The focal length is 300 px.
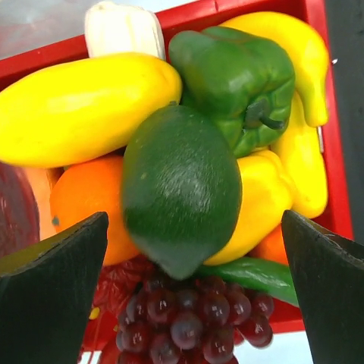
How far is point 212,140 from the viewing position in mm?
151

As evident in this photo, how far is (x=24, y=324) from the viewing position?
79 millimetres

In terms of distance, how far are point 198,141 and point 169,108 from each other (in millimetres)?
31

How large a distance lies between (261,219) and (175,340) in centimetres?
9.5

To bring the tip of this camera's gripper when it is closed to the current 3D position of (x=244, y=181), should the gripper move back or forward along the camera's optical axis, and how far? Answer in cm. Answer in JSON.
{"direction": "forward", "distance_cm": 4.5}

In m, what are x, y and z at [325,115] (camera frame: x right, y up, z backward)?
(0.093, 0.043, -0.185)

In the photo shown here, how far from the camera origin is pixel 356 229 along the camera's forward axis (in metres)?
0.300

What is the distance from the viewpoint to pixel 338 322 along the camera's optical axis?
8.8cm

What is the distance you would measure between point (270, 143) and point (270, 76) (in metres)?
0.049

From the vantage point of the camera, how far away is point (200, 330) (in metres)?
0.185

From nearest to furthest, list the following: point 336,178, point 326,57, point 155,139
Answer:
point 155,139 < point 326,57 < point 336,178

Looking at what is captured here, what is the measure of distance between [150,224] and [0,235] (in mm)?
158

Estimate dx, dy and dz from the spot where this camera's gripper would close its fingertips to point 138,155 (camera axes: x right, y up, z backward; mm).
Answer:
(-29, 30, -2)

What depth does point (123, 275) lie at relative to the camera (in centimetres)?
26.4

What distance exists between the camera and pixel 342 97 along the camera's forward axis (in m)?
0.275

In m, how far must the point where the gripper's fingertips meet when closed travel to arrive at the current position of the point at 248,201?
0.058

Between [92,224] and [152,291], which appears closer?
[92,224]

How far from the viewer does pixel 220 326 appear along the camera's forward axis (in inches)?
7.44

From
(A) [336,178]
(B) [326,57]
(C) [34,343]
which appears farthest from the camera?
(A) [336,178]

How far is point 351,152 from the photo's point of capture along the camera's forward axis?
11.21 inches

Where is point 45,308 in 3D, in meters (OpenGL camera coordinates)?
(-0.041, -0.038, -0.090)

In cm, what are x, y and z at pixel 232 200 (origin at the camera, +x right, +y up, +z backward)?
(2.5, -0.9, -14.7)

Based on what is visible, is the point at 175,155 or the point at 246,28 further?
the point at 246,28

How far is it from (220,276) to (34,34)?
1.035ft

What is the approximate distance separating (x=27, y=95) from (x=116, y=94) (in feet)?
0.156

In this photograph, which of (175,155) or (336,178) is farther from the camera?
(336,178)

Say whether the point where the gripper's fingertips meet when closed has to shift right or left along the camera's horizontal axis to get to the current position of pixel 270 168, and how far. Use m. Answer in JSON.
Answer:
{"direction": "right", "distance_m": 0.053}
